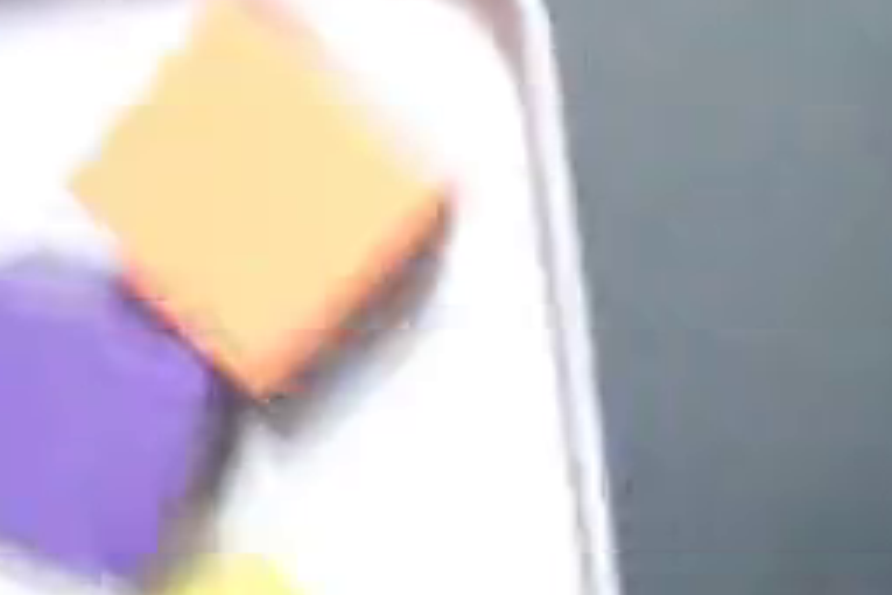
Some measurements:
Would cropping away the right half of the photo leave the orange block at (257, 197) in it?
Yes

Copying the photo's arrangement of the purple block at (64, 414) and the orange block at (257, 197) onto a shelf, which side would the orange block at (257, 197) occupy, left or right?
Right

Which of the orange block at (257, 197) or the purple block at (64, 414) would a wiper moving upward from the image's bottom border reach sooner?
The purple block

